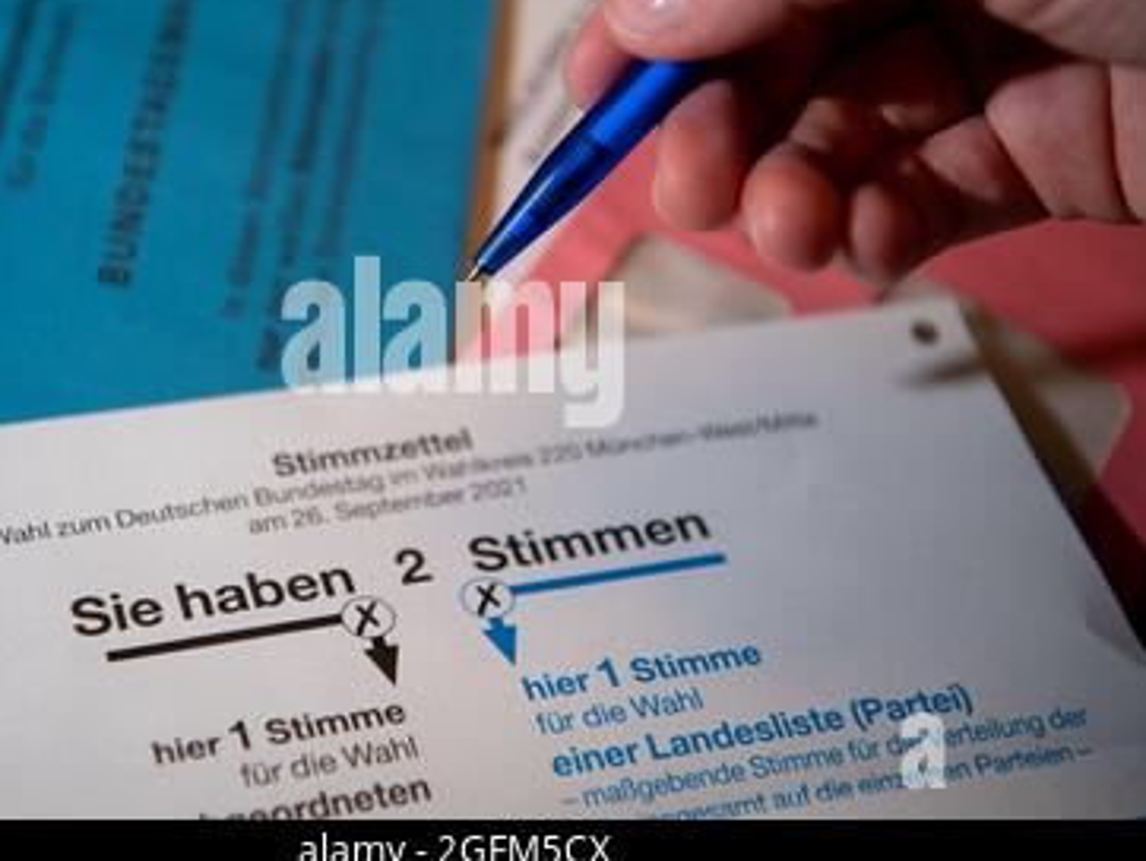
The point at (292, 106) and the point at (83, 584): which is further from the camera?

The point at (292, 106)

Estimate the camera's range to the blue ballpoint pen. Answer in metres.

Around 0.297 meters

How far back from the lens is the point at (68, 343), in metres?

Around 0.310 meters

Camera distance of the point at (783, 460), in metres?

Around 0.312 meters

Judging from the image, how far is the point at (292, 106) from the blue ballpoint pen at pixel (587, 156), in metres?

Around 0.070 meters

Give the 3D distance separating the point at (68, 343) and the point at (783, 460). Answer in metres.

Around 0.116 meters

